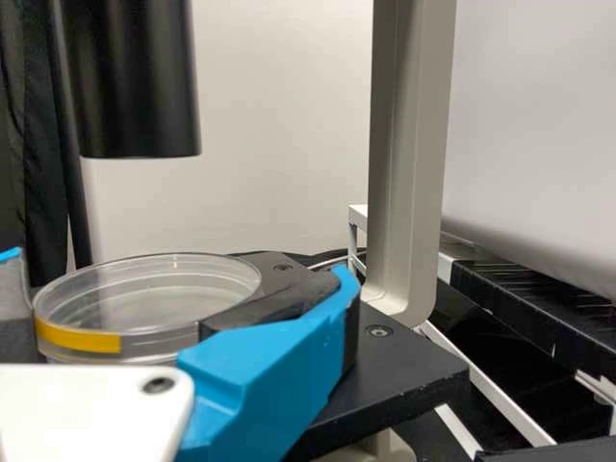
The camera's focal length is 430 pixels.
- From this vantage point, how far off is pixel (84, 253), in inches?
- 40.7 inches
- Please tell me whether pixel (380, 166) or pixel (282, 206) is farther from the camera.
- pixel (282, 206)
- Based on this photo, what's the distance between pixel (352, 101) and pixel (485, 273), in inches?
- 32.7 inches
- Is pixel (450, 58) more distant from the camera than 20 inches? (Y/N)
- N
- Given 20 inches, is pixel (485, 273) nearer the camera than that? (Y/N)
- Y
